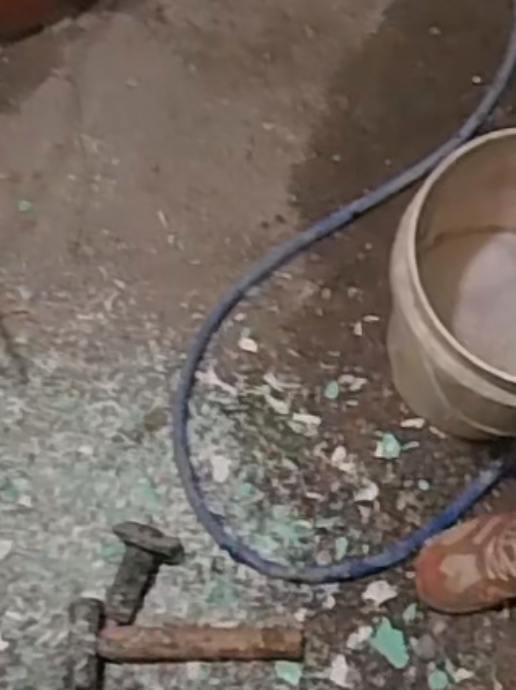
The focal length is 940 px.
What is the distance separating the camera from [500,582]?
1160mm

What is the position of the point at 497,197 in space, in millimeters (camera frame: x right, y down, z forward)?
(297, -184, 1149)

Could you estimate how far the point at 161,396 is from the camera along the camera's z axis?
1.31 metres

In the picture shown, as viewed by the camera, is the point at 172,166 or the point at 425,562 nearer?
the point at 425,562

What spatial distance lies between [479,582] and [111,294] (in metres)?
0.63

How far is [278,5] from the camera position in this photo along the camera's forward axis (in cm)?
148.6

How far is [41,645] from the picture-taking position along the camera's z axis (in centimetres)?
122.9

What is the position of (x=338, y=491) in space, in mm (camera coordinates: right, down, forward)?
(109, 196, 1273)

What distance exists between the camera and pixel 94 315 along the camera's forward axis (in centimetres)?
134.0

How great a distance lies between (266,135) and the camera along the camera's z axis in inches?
56.26

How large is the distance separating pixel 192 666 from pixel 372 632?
234mm

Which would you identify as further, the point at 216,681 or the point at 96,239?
the point at 96,239

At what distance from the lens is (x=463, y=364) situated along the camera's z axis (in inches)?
38.19

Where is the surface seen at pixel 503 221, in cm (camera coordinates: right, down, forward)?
(32.2, -16.2, 121.0)

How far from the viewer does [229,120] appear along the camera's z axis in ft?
4.70

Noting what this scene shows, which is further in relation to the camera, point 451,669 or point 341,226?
point 341,226

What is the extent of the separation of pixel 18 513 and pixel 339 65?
0.81 m

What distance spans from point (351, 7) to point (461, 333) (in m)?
0.59

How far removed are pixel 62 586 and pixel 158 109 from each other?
69.8 cm

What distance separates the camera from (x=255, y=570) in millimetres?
1244

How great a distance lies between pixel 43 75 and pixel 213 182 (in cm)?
31.2
